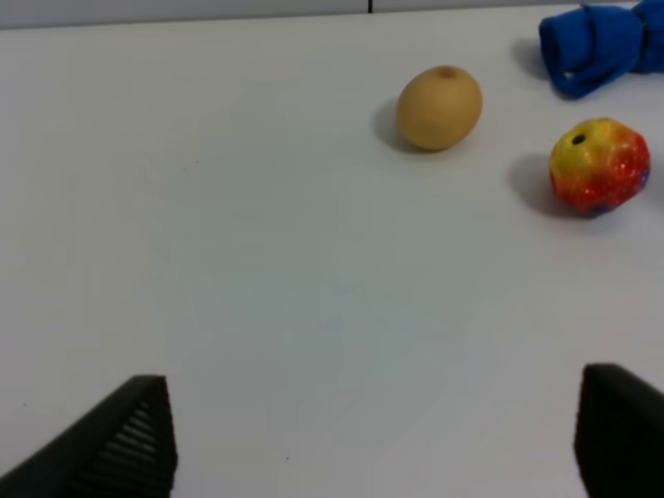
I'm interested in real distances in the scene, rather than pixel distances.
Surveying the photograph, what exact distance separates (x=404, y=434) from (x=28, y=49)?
1.751 ft

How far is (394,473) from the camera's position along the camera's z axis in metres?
0.366

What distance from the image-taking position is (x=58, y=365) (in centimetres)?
41.2

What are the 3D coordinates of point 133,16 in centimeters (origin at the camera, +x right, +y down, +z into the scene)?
(-20.9, -24.2, 64.9)

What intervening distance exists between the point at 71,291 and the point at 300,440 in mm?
200

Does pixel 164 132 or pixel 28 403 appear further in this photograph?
pixel 164 132

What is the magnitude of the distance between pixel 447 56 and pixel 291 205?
245mm

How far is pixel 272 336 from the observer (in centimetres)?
42.4

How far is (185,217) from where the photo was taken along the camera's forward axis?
49.2 centimetres

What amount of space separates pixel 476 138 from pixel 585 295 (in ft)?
0.567

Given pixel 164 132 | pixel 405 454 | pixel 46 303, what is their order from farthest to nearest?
pixel 164 132 > pixel 46 303 > pixel 405 454

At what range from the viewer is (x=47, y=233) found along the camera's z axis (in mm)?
482

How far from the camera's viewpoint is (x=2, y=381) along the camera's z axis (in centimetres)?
40.5

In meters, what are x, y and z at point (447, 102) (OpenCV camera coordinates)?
(0.085, -0.116, 0.487)

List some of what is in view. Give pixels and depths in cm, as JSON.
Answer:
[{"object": "ball", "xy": [601, 167], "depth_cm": 43.7}]

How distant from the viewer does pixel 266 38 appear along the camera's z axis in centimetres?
64.3

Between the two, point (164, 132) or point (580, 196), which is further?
point (164, 132)

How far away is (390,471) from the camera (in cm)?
36.7
